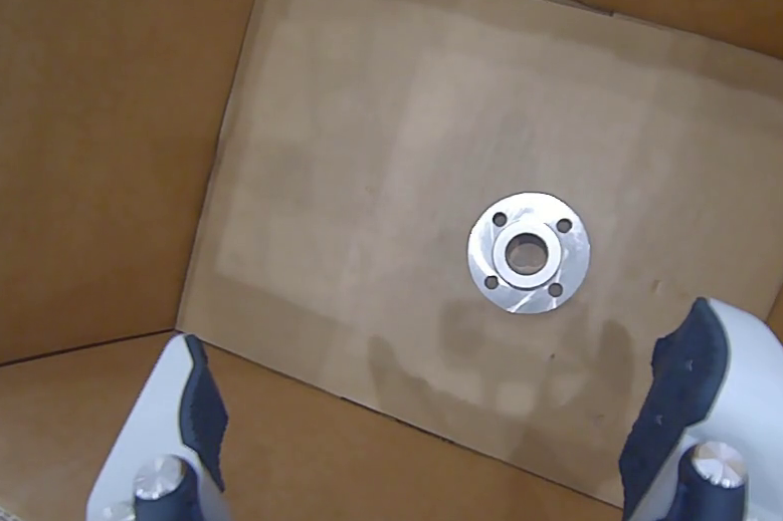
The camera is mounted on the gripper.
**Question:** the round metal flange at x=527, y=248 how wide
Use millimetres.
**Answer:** About 57 mm

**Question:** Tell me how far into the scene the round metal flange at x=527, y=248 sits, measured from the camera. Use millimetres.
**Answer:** About 232 mm

